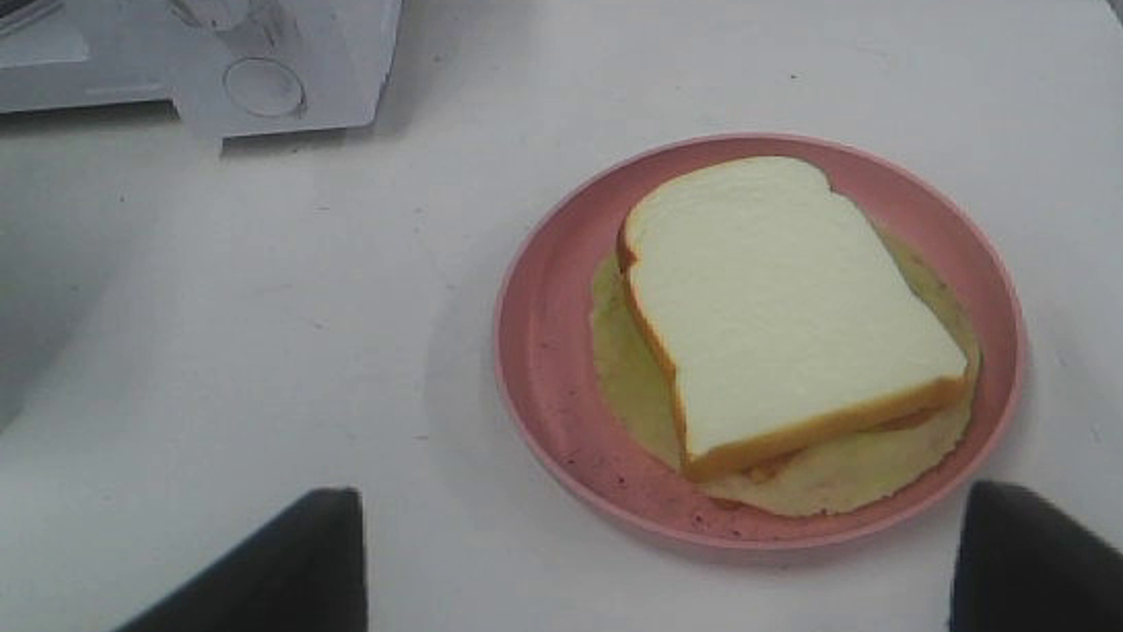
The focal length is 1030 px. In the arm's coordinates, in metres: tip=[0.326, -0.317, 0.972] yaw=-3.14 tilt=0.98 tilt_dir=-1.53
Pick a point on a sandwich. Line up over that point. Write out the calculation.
Sandwich: pixel (784, 303)
Spot straight below the gripper: below the picture
Offset right in the picture ≈ 0.040 m
Offset up in the picture ≈ 0.175 m
Picture right, in the arm's axes = (cos(yaw), sin(yaw)) = (cos(-3.14), sin(-3.14)) = (-1.000, -0.002)
Picture up, in the arm's axes = (-sin(yaw), cos(yaw)) = (0.002, -1.000)
Move = offset right * picture right + offset up * picture up = 0.040 * (-1.000, -0.002) + 0.175 * (0.002, -1.000) = (-0.040, -0.175) m
Goal = tip + move = (0.326, -0.317) + (-0.040, -0.175) = (0.286, -0.492) m
Length of the move = sqrt((-0.040)^2 + (-0.175)^2) = 0.180 m
Lined up before the move (within 0.02 m)? 0.180 >= 0.02, so no
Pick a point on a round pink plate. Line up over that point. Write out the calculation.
Round pink plate: pixel (540, 398)
Spot straight below the gripper: below the picture
Offset right in the picture ≈ -0.056 m
Offset up in the picture ≈ 0.162 m
Picture right, in the arm's axes = (cos(yaw), sin(yaw)) = (cos(-3.14), sin(-3.14)) = (-1.000, -0.002)
Picture up, in the arm's axes = (-sin(yaw), cos(yaw)) = (0.002, -1.000)
Move = offset right * picture right + offset up * picture up = -0.056 * (-1.000, -0.002) + 0.162 * (0.002, -1.000) = (0.056, -0.162) m
Goal = tip + move = (0.326, -0.317) + (0.056, -0.162) = (0.382, -0.479) m
Length of the move = sqrt(0.056^2 + (-0.162)^2) = 0.171 m
Lined up before the move (within 0.02 m)? 0.171 >= 0.02, so no
